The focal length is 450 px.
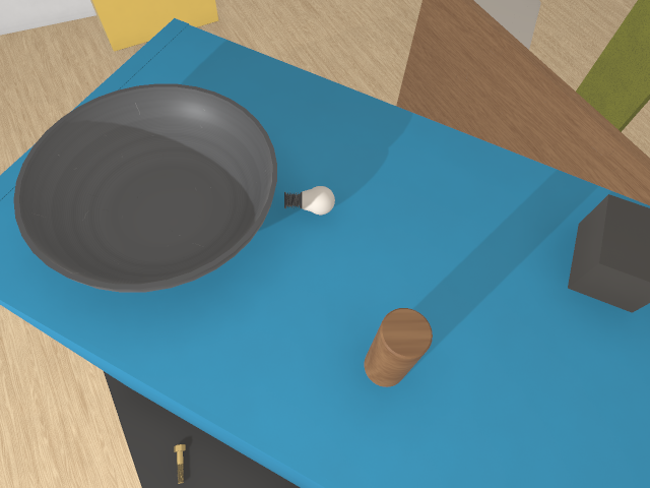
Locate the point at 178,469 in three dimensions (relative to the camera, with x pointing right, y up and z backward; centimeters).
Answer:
(-18.9, -29.0, -58.4)

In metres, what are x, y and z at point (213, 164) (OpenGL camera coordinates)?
(-0.081, 0.058, -0.329)

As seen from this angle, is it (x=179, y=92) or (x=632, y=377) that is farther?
(x=179, y=92)

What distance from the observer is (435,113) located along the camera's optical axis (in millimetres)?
1089

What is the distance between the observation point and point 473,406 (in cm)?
26.1

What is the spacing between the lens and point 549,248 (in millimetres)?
315

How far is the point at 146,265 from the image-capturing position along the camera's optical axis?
0.286 meters

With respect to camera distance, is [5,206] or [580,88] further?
[580,88]

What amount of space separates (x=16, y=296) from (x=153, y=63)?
8.57 inches

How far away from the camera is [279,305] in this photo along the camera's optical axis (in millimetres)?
285

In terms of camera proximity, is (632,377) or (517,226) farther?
(517,226)

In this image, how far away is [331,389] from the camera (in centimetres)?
26.1

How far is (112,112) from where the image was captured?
0.316m

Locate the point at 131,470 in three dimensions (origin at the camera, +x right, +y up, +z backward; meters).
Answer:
(-0.607, -0.709, -1.424)

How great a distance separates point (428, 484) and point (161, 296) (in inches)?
7.40

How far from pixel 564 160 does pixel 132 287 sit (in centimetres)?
79.9

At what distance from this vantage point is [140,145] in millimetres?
329

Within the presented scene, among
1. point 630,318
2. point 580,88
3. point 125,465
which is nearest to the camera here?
point 630,318

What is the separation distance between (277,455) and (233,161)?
19.5 centimetres

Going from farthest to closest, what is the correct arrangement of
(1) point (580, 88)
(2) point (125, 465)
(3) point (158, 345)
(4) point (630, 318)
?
(1) point (580, 88) → (2) point (125, 465) → (4) point (630, 318) → (3) point (158, 345)

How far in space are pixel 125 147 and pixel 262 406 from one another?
0.205 metres

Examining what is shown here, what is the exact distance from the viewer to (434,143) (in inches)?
14.03

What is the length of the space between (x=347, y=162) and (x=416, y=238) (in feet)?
0.262
